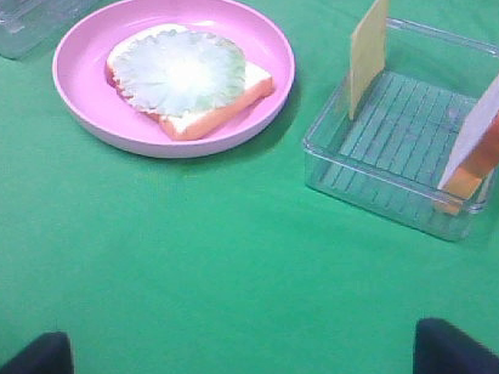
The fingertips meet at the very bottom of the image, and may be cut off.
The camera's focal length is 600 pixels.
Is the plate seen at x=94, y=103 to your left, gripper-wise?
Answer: Yes.
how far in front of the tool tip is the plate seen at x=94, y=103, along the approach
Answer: Roughly 411 mm.
